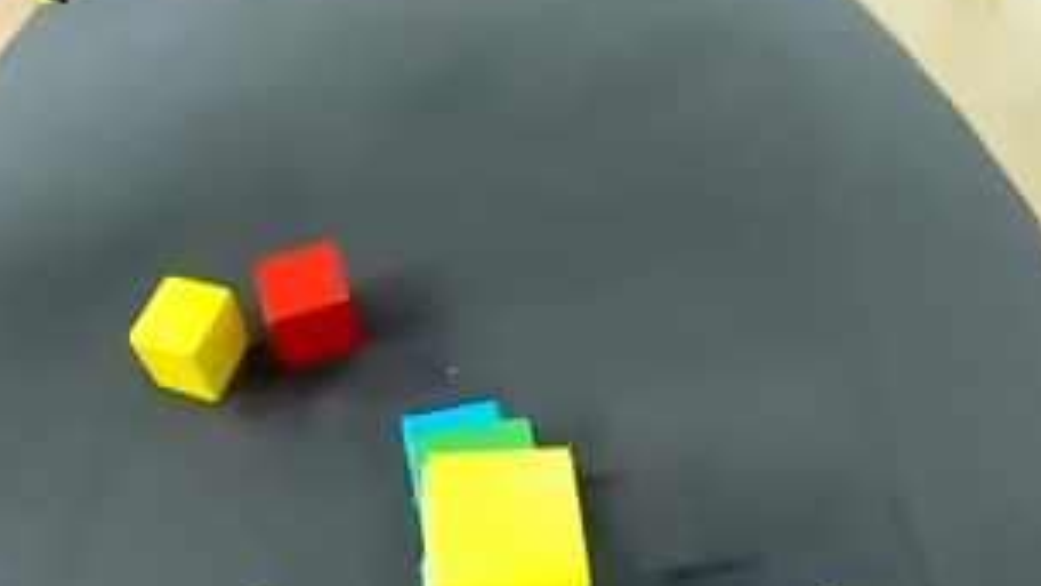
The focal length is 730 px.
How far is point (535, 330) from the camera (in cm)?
27.4
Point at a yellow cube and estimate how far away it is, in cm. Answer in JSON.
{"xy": [505, 526], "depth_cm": 13.2}
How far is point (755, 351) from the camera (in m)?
0.278
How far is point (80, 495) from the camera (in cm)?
21.3
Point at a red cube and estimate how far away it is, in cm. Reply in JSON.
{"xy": [306, 303], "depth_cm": 23.6}
